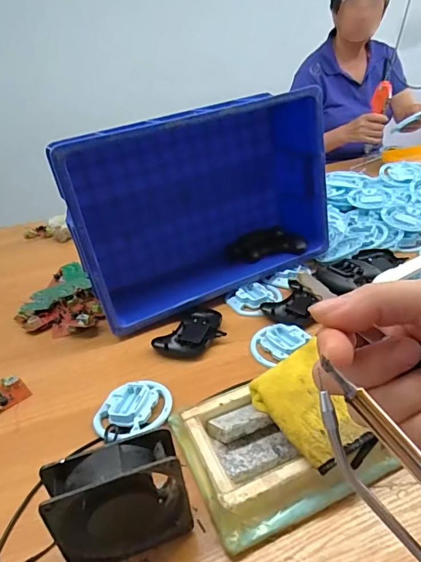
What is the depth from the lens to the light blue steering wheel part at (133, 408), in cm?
55.0
